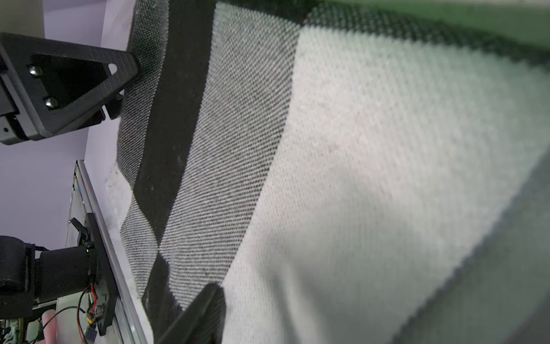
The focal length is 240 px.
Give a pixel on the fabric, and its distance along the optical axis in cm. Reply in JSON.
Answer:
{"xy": [356, 151], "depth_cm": 7.7}

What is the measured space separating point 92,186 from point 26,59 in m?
0.37

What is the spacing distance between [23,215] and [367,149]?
81.6cm

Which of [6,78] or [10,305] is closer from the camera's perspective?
[6,78]

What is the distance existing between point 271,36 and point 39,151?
0.68 meters

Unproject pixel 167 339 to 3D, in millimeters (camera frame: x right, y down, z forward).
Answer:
(-29, 43, 70)

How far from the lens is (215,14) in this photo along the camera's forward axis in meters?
0.14

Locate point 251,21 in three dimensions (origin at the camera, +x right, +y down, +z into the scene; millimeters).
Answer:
(-11, -67, 112)

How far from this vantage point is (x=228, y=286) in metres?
0.14

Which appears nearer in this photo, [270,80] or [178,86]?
[270,80]

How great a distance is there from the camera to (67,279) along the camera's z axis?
0.36 meters

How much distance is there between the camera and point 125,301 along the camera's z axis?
31.2 cm

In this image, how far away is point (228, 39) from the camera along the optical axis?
0.13 meters

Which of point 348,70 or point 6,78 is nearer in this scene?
point 348,70

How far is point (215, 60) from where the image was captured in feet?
0.47

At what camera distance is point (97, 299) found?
0.36 metres

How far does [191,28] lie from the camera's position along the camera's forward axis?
0.17 meters

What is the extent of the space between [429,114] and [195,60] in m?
0.15
